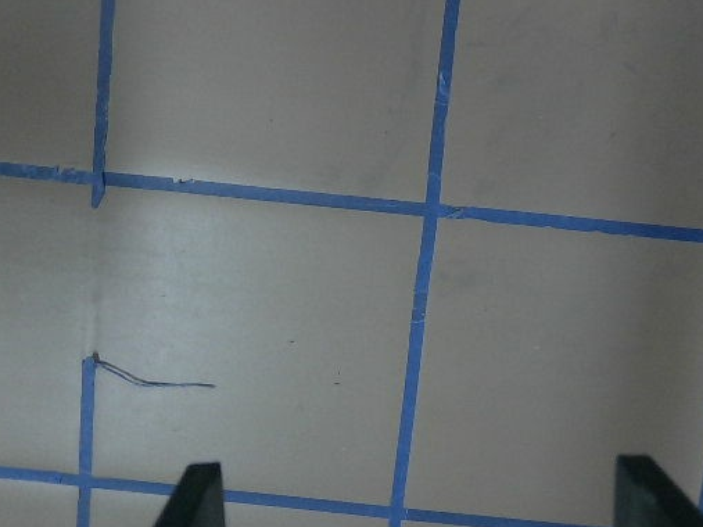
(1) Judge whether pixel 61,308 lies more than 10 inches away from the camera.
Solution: yes
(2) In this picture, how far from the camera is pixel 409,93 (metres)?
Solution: 0.458 metres
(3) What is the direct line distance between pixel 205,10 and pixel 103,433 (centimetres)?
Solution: 33.0 centimetres
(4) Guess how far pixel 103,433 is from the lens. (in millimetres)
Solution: 513 millimetres
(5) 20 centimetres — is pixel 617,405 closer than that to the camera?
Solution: no
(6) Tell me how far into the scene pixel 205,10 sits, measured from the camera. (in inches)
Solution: 17.9 inches
